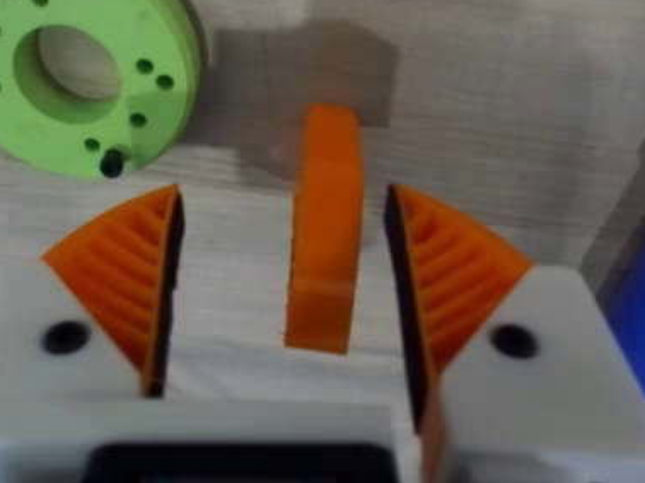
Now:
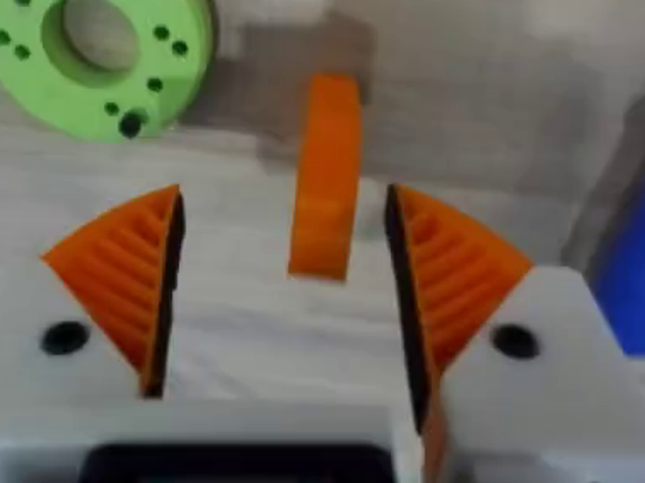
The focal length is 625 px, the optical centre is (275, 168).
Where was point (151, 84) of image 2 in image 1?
[134, 119]
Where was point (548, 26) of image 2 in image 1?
[562, 56]
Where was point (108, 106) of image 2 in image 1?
[88, 142]
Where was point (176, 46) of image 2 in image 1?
[161, 80]
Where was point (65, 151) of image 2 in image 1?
[43, 182]
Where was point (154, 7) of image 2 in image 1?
[136, 39]
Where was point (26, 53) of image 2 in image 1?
out of view
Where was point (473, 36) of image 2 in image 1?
[481, 66]
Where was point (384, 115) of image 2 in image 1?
[384, 146]
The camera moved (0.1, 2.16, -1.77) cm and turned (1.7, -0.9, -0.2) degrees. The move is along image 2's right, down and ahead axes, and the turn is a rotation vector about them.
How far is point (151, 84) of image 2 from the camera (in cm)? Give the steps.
Match in image 1: (134, 119)
Lens distortion: small
With the camera's turn undone = (134, 119) rotated by (-1.7, 0.9, 0.2) degrees = (145, 137)
Disparity in y = 137 − 84 = 53 px
Pixels from centre = 137 − 168 = -31 px
Depth = (focal length × move down − pixels from centre × move ahead) / disparity = (625 × 2.16 − (-31) × (-1.77)) / 53 = (1350 − 54.87) / 53 = 1295.13 / 53 = 24.4 cm
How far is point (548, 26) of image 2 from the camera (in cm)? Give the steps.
Match in image 1: (562, 56)
Lens distortion: small
With the camera's turn undone = (562, 56) rotated by (-1.7, 0.9, 0.2) degrees = (573, 75)
Disparity in y = 75 − 26 = 49 px
Pixels from centre = 75 − 168 = -93 px
Depth = (focal length × move down − pixels from centre × move ahead) / disparity = (625 × 2.16 − (-93) × (-1.77)) / 49 = (1350 − 164.61) / 49 = 1185.39 / 49 = 24.2 cm
